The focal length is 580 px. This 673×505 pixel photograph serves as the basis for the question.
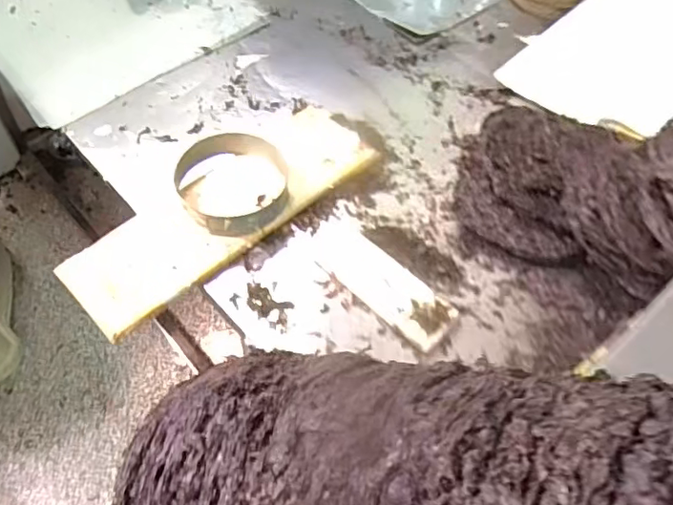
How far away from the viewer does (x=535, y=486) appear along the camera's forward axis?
236mm

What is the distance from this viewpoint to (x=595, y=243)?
0.796 m

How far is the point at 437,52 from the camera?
3.692ft

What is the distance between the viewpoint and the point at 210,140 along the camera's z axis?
0.895m

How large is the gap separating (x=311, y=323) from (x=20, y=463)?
887mm

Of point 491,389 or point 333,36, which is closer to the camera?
point 491,389

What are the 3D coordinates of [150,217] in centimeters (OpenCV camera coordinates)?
(-28.0, -5.3, 83.5)

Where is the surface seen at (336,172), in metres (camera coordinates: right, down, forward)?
(-0.003, -0.128, 0.919)

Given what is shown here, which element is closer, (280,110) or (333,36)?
(280,110)

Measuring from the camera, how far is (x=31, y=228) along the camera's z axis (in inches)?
63.08

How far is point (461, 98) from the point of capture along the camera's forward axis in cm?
105.1

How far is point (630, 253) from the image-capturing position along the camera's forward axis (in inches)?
29.28

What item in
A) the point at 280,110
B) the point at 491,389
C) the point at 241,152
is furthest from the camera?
the point at 280,110

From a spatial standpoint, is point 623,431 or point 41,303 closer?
point 623,431

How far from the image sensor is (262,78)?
1.062 m

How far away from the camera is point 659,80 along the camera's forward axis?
3.550ft

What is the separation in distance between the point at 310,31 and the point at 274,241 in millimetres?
516

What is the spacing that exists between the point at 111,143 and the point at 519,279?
678 mm

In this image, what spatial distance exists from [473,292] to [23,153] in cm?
151.4

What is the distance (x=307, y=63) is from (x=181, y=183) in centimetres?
38.6

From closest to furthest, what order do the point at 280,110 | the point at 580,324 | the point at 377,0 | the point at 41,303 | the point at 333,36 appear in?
the point at 580,324
the point at 280,110
the point at 333,36
the point at 377,0
the point at 41,303

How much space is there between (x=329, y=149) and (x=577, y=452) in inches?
29.62

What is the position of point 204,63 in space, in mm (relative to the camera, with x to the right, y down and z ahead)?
(-256, -367, 1081)
